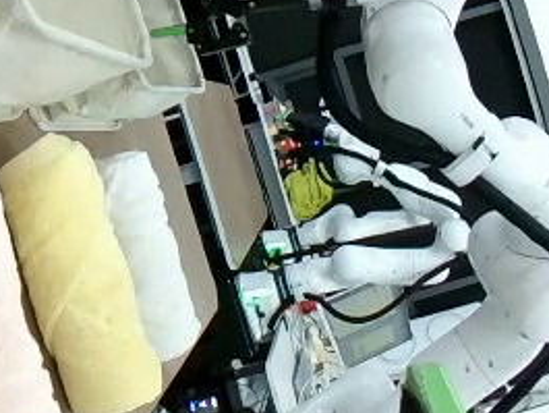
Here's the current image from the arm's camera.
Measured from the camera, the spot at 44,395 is 40.3 centimetres away.
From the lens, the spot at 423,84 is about 73.6 centimetres away.
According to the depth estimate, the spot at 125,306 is 57.6 centimetres from the camera.
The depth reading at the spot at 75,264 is 54.9 centimetres.
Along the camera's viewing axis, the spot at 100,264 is 56.2 centimetres out.
